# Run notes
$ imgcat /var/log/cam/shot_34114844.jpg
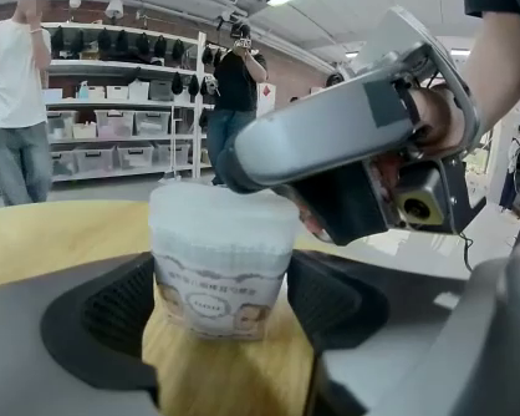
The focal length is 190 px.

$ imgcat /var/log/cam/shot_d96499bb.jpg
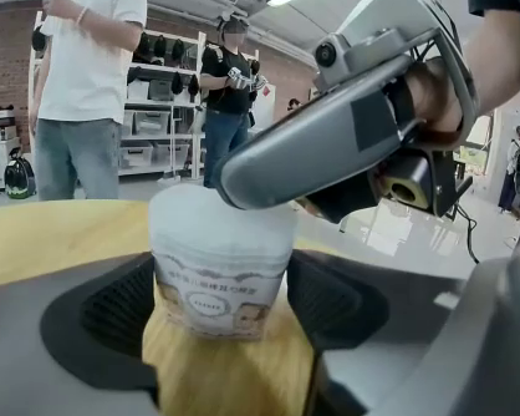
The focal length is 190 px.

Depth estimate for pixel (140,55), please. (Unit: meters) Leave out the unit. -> 1.39
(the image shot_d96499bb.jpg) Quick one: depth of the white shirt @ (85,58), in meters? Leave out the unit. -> 0.31
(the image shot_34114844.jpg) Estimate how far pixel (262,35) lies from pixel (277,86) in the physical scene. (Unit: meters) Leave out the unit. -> 1.23
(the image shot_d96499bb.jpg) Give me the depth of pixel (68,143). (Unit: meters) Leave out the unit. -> 0.43
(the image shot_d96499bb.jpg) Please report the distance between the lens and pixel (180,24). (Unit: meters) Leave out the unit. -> 1.86
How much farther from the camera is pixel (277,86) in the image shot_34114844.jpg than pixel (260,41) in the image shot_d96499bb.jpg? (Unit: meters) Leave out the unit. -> 0.80
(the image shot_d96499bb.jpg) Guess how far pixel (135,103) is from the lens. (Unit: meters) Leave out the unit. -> 1.72
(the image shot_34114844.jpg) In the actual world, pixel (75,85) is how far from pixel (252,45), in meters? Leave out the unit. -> 3.36
